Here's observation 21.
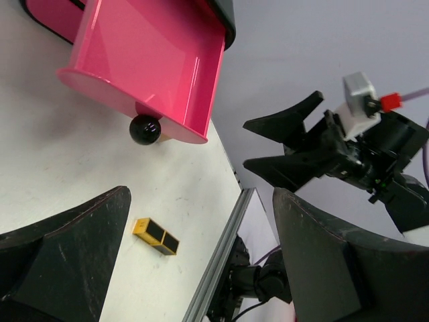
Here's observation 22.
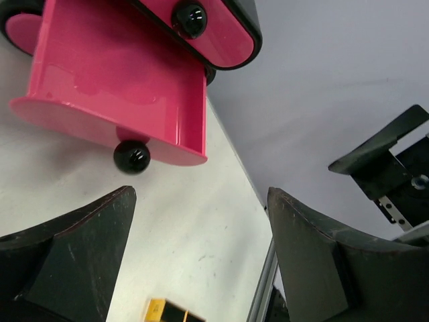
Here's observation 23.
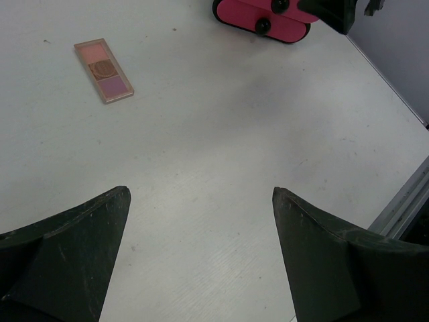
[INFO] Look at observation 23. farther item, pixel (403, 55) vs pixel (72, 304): Pixel (403, 55).
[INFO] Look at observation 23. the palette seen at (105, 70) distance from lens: 15.5 inches.
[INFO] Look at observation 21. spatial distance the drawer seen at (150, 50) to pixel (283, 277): 16.4 inches.
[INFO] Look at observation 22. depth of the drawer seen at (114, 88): 9.5 inches.
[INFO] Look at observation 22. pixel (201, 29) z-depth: 8.5 inches.
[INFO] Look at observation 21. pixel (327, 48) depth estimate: 21.1 inches.
